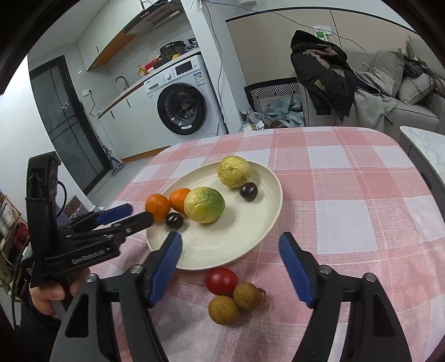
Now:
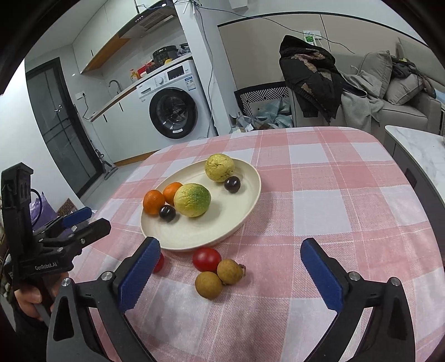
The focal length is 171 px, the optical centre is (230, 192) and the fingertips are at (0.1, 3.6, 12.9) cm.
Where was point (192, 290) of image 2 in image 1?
[204, 312]
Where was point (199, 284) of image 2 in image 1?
[213, 309]
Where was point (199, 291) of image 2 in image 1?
[212, 316]
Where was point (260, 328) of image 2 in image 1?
[278, 355]
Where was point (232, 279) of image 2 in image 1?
[250, 305]
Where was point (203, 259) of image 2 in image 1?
[218, 281]
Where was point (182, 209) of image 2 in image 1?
[193, 215]
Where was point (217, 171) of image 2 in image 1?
[231, 176]
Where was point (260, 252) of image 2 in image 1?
[280, 272]
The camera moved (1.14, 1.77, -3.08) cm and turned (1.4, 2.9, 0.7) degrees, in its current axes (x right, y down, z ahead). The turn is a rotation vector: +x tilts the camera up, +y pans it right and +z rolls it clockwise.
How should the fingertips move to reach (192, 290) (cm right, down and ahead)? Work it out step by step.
Match in image 1: (204, 312)
Lens distortion: too large to triangulate
Depth by eye ≈ 17.7 cm
Right of the camera ≈ -4.5 cm
Down from the camera ≈ 11.7 cm
From the fingertips = (right, down, depth) - fingertips = (-4.5, 11.7, 17.7) - (0.1, 3.6, 12.9) = (-4.6, 8.1, 4.8) cm
Between the fingers? no
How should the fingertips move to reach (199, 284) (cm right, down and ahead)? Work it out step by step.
Match in image 1: (213, 309)
Lens distortion: too large to triangulate
Depth by eye ≈ 15.7 cm
Right of the camera ≈ -3.1 cm
Down from the camera ≈ 9.5 cm
From the fingertips = (right, down, depth) - fingertips = (-3.1, 9.5, 15.7) - (0.1, 3.6, 12.9) = (-3.2, 5.9, 2.8) cm
Between the fingers? no
